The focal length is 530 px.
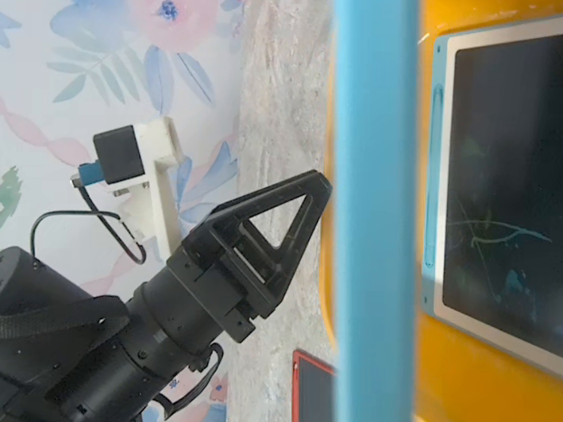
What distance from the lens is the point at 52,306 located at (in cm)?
35.3

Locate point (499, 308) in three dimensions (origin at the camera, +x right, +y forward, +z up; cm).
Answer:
(13.1, 30.8, -5.5)

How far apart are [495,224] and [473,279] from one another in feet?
0.13

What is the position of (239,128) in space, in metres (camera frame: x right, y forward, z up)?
(-0.057, 0.819, 0.116)

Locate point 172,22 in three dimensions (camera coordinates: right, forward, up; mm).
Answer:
(-145, 771, 246)

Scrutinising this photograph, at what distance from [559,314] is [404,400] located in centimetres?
24.8

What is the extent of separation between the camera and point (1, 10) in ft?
2.30

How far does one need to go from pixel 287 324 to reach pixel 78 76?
15.92 inches

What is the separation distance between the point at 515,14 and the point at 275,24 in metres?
0.38

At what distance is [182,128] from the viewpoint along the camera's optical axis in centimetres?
79.5

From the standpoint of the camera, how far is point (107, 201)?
405 millimetres

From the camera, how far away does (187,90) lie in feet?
2.60

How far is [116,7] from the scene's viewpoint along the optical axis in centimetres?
74.3

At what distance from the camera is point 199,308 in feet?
1.17

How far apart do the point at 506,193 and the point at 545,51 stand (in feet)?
0.26

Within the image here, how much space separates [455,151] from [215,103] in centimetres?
52.6

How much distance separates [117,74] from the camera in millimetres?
759

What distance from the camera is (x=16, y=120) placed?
731 mm
